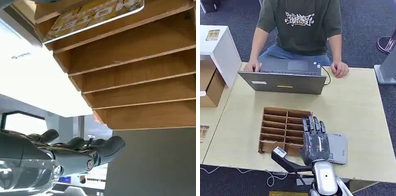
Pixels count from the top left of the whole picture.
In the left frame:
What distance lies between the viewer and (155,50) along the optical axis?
125 mm

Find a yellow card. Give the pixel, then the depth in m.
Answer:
(93,14), 0.088 m

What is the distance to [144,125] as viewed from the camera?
18.2 cm

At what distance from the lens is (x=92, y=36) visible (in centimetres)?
12.4

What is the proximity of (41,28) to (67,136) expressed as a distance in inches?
57.35

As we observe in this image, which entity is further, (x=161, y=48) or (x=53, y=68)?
(x=53, y=68)

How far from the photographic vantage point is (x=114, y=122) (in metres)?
0.196

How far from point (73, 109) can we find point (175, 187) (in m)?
0.458

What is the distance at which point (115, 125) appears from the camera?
19.4 cm

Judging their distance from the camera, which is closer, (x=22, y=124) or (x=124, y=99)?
(x=124, y=99)

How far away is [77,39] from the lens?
0.129 meters

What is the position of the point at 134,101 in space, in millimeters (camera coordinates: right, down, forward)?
(33, 3, 166)

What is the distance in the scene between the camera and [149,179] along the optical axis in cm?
26.0

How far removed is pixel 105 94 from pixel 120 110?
0.095 feet

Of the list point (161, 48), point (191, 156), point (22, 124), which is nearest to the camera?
point (161, 48)

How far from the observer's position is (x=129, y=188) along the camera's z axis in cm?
26.3

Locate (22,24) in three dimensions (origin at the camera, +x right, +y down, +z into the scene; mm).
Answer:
(-89, -88, 201)

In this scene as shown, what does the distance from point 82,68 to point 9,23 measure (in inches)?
4.49
